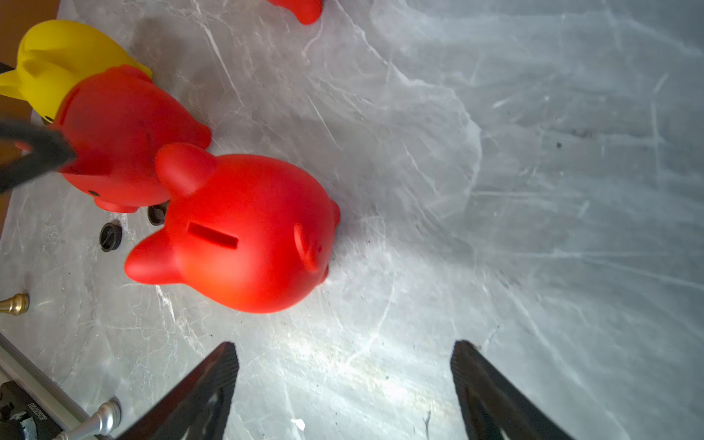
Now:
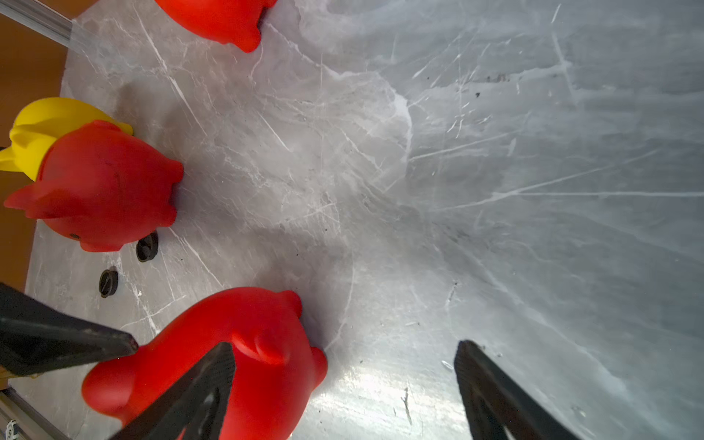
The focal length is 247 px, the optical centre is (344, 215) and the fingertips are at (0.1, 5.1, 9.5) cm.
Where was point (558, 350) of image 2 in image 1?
[586, 410]
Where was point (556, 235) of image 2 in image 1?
[609, 306]
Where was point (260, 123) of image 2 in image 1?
[309, 109]
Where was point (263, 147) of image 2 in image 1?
[309, 137]
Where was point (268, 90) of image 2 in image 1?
[323, 74]
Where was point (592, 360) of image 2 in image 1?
[617, 425]
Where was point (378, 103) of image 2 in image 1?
[448, 125]
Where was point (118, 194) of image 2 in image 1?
[146, 157]
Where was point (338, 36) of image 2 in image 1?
[415, 37]
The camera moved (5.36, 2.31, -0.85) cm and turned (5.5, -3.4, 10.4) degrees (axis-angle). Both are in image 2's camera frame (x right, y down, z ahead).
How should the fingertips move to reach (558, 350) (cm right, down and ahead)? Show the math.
In image 1: (586, 410)
Lens distortion: small
Corrected for the turn = (586, 410) rotated by (-5.5, 3.4, -10.4) degrees = (678, 410)
Shift in x = 678 - 558 = 120 px
Pixels from centre = 678 - 344 = 334 px
Depth = (focal length * move right - pixels from centre * move ahead) / shift = (247 * 5.36 - 334 * (-0.85)) / 120 = (1323.92 - (-283.9)) / 120 = 1607.82 / 120 = 13.4 cm
Right of the camera ~ 11.7 cm
Down from the camera ~ 6.9 cm
Offset = (right, down, depth) - fingertips = (11.7, 6.9, 13.4) - (0.1, 5.1, 9.5) = (11.6, 1.8, 3.9) cm
Between the fingers? no
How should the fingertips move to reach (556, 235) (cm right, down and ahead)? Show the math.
In image 1: (609, 306)
Lens distortion: small
Corrected for the turn = (609, 306) rotated by (-5.5, 3.4, -10.4) degrees = (669, 285)
Shift in x = 669 - 556 = 113 px
Pixels from centre = 669 - 344 = 325 px
Depth = (focal length * move right - pixels from centre * move ahead) / shift = (247 * 5.36 - 325 * (-0.85)) / 113 = (1323.92 - (-276.25)) / 113 = 1600.17 / 113 = 14.2 cm
Right of the camera = (x - centre x) * depth / focal length = (556 - 344) * 14.2 / 247 = 12.2 cm
Down from the camera = (y - centre y) * depth / focal length = (235 - 215) * 14.2 / 247 = 1.1 cm
Offset = (right, down, depth) - fingertips = (12.2, 1.1, 14.2) - (0.1, 5.1, 9.5) = (12.1, -4.0, 4.7) cm
Between the fingers? no
